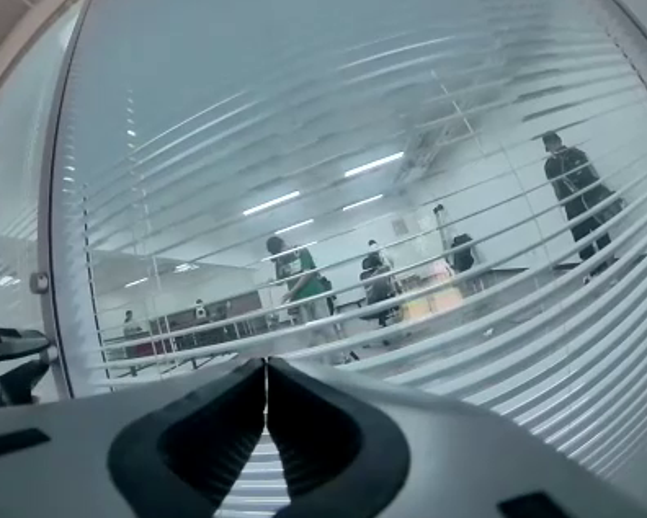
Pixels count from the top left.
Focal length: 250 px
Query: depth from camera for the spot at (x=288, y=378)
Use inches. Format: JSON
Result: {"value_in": 3.6}
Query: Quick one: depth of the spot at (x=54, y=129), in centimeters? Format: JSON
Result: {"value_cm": 22.9}
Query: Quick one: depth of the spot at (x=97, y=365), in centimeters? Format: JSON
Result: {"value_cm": 22.2}
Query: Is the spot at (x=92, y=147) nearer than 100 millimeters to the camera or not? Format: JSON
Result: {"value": false}
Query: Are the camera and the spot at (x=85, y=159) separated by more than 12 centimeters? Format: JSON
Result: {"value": true}
